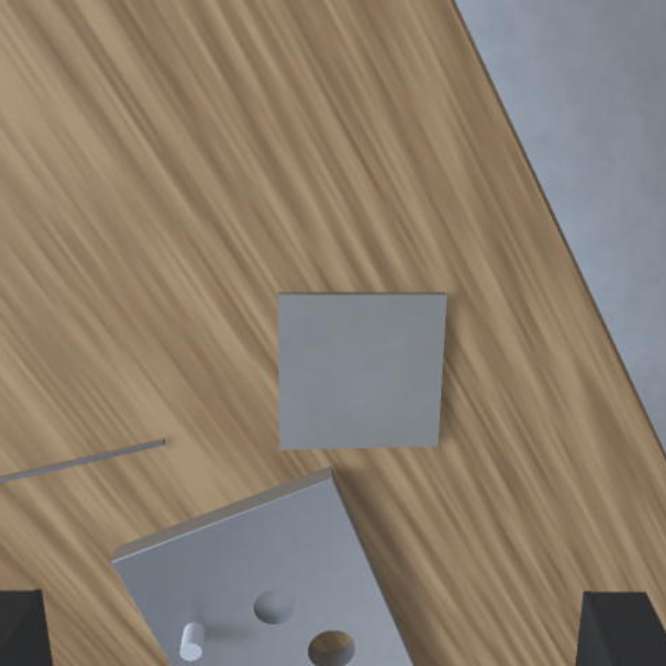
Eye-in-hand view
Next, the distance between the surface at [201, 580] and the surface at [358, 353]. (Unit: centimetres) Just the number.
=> 12
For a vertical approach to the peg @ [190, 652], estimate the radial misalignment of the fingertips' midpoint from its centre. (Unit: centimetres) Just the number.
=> 15
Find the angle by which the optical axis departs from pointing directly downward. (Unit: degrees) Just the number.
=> 19
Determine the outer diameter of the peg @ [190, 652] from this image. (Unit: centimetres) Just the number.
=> 1
